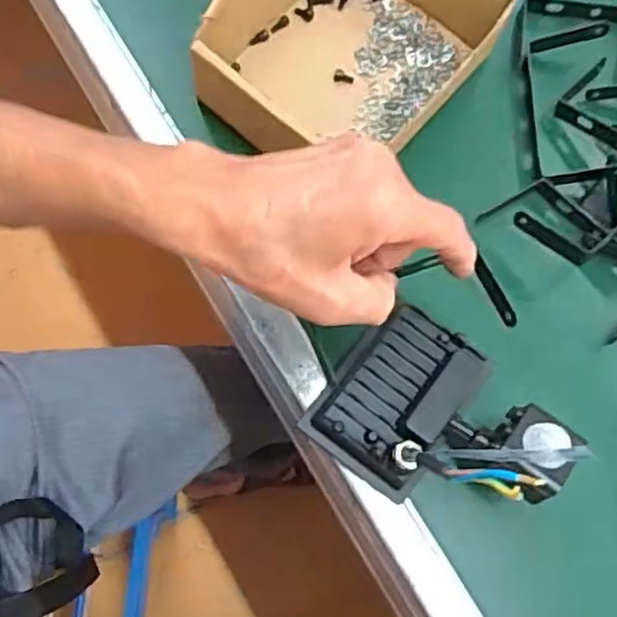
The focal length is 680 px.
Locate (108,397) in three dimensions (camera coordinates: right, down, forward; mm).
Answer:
(-174, 77, 569)

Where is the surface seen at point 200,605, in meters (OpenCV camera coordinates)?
(-0.172, 0.479, 1.033)

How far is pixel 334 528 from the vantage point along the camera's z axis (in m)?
1.03

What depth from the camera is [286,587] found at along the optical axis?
103.0cm

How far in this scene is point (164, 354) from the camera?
622 millimetres

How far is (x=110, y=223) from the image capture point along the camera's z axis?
0.34 m

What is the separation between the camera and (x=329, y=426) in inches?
15.09

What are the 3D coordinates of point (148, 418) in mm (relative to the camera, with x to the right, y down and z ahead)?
(-142, 98, 583)

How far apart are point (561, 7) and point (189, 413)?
1.360ft

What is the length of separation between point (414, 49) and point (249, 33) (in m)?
0.11

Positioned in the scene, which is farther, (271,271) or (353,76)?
(353,76)

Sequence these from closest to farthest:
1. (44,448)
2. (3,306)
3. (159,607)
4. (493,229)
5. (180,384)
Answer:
(493,229) → (44,448) → (180,384) → (159,607) → (3,306)

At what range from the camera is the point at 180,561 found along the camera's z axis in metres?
1.05

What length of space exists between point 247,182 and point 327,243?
5.0cm

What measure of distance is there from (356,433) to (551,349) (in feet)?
0.54

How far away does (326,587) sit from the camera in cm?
101.7

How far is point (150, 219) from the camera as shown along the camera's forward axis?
327 mm

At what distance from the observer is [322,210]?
0.32m

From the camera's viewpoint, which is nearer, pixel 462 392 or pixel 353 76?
pixel 462 392

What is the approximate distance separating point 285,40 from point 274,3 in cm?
2.4

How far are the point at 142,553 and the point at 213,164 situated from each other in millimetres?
789

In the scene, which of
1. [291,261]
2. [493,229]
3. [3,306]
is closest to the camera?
[291,261]

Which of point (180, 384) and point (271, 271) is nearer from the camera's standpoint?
point (271, 271)
